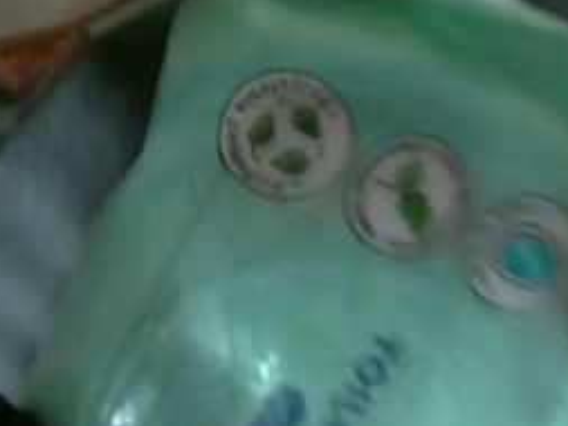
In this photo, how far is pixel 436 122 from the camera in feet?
0.257

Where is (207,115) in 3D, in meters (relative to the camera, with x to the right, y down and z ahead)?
(-0.008, -0.011, 0.081)

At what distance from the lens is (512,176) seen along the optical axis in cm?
7.9

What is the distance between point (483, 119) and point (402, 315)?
23 millimetres

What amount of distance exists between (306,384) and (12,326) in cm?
5.6

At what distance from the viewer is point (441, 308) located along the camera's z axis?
8.0 centimetres

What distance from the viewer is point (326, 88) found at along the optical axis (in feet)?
0.257

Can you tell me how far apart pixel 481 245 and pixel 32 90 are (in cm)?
5.3

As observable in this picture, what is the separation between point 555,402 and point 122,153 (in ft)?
0.208

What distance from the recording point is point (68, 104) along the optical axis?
9.9 cm

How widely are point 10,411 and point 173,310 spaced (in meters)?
0.031

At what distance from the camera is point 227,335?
0.081 metres

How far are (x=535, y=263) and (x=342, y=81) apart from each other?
0.029 m

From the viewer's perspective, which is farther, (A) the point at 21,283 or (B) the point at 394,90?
(A) the point at 21,283

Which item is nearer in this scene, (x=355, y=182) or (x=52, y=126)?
(x=355, y=182)

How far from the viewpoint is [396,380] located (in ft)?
0.263

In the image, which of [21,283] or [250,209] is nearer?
[250,209]

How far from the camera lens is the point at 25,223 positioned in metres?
0.108

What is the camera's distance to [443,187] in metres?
0.078

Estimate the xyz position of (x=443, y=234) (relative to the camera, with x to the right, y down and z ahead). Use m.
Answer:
(0.018, 0.002, 0.079)

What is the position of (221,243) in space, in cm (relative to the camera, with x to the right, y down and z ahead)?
(-0.7, 0.3, 8.0)
